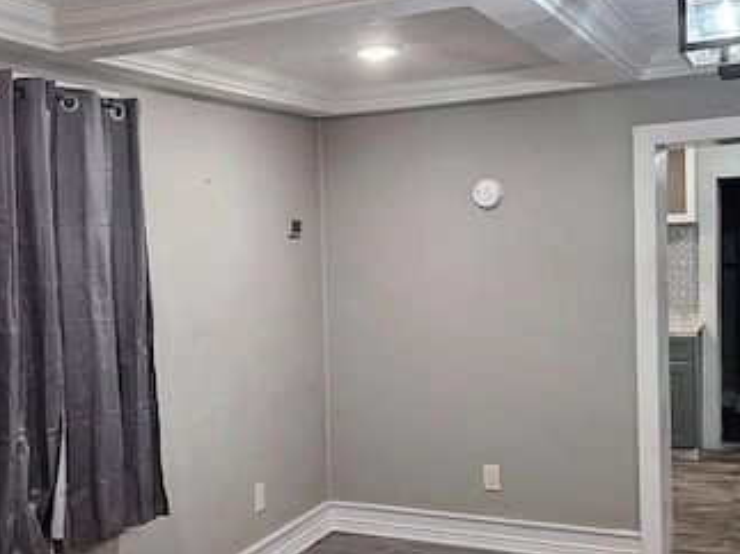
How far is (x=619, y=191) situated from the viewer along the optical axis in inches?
186

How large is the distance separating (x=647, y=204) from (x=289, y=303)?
1.69 m

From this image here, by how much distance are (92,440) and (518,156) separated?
8.09 ft

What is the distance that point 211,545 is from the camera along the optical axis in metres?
4.30

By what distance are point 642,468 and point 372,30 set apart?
2.35m

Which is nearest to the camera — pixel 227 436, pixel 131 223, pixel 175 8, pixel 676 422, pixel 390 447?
pixel 175 8

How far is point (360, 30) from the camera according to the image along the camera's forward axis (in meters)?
3.68

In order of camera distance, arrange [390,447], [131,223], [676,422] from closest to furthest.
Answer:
[131,223], [390,447], [676,422]

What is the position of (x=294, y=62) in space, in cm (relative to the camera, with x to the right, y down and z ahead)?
(-31, -87, 426)

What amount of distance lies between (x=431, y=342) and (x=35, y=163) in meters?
2.47

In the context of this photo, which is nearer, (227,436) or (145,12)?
(145,12)

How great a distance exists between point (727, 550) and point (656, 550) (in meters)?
0.53

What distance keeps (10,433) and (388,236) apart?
2.56 metres

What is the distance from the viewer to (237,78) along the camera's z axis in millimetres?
4199

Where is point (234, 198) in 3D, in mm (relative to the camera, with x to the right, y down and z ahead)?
(-598, -347, 4529)

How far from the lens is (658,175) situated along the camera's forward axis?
185 inches

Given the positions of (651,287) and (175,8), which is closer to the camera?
(175,8)

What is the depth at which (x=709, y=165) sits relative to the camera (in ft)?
24.2

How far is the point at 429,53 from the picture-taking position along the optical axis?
165 inches

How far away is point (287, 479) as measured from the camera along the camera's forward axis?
16.3ft

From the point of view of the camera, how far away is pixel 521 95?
4793 millimetres

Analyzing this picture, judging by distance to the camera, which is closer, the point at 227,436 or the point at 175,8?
the point at 175,8

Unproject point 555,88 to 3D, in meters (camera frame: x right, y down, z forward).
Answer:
(0.81, -0.83, 4.68)
